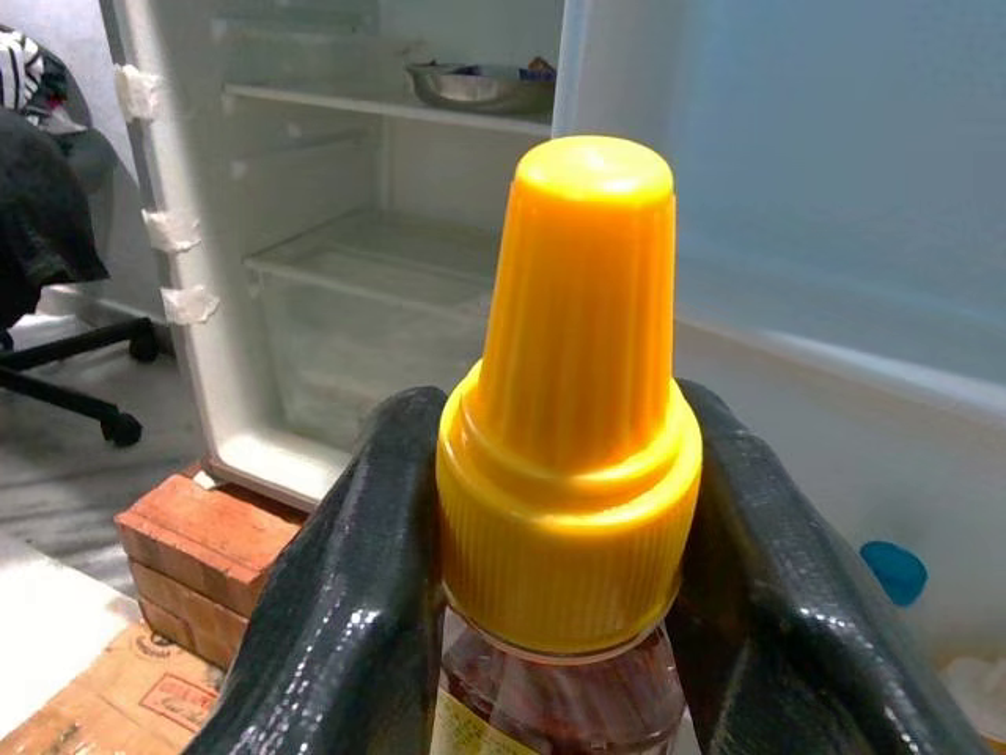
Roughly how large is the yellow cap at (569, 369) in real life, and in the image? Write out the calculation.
True size ≈ 5.5 cm
Edge pixels: (569, 137), (569, 653)
Size in the image = 653 - 137 = 516 px
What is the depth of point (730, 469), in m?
0.068
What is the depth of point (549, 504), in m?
0.061
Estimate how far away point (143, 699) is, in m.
0.742
